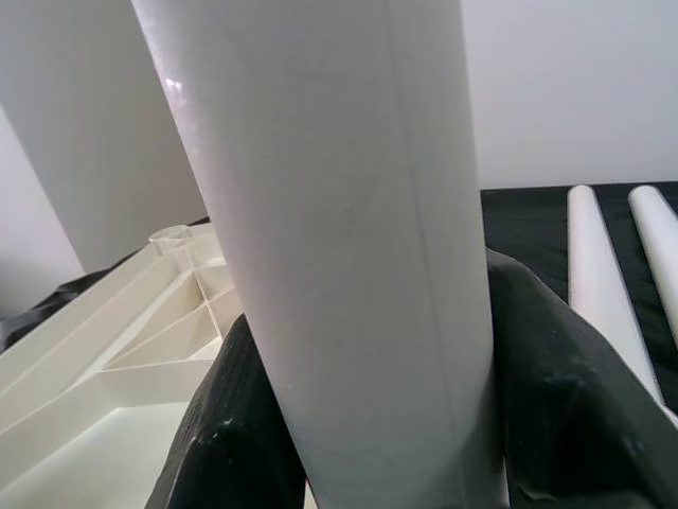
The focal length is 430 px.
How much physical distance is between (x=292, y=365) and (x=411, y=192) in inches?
1.06

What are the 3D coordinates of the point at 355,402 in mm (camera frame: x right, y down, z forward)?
(2, 20, 56)

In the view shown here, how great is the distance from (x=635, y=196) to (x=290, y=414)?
526mm

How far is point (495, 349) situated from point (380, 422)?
0.81 inches

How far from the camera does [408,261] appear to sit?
0.053 m

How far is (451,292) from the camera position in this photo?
0.056m

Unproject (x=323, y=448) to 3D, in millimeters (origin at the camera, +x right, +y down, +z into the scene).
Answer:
(-2, 28, 60)

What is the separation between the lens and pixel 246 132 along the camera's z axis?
51 mm

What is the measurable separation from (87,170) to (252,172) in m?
0.884

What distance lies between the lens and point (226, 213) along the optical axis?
0.181ft

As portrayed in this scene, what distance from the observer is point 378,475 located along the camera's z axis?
0.060m

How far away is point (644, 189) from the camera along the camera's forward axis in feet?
1.516

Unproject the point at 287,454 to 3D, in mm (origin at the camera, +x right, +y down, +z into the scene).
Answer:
(-7, 30, 62)

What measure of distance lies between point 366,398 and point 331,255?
0.019m

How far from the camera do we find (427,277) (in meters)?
0.054

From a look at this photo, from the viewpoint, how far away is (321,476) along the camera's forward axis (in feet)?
0.208

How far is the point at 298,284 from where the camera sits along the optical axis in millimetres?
53

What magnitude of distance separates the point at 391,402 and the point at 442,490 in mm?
18
